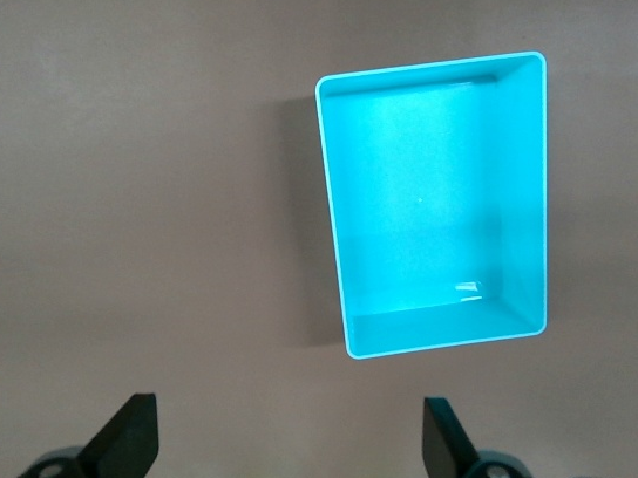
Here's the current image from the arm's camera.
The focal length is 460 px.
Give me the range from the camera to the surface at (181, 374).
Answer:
Somewhere near 0.64 m.
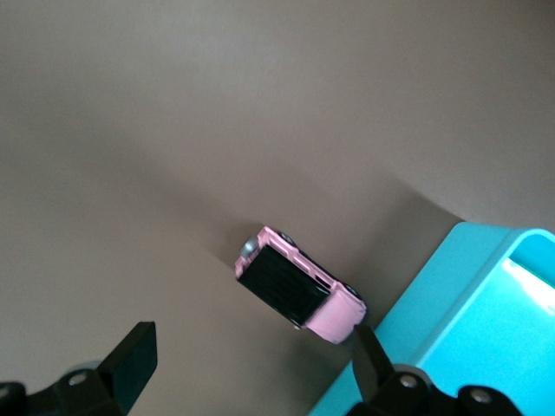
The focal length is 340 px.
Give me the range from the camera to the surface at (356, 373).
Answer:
Somewhere near 0.14 m.
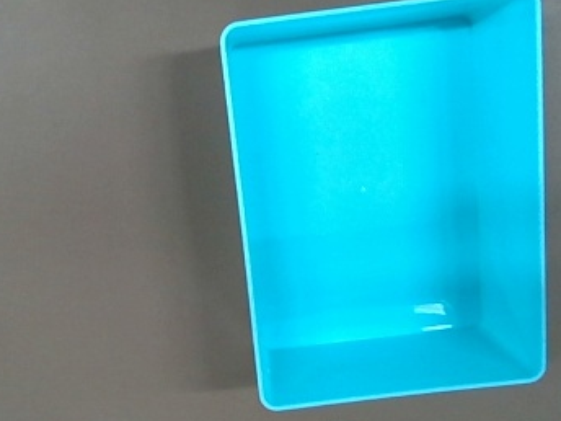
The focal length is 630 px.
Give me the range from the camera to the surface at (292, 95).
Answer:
Somewhere near 0.59 m.
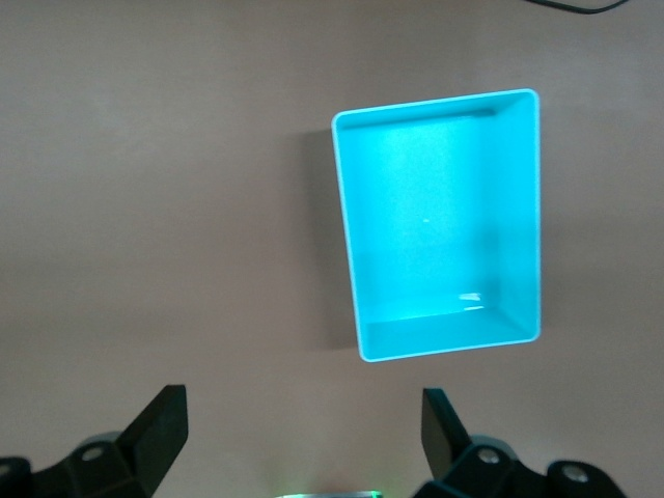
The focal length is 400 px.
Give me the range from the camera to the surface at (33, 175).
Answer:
Somewhere near 0.57 m.
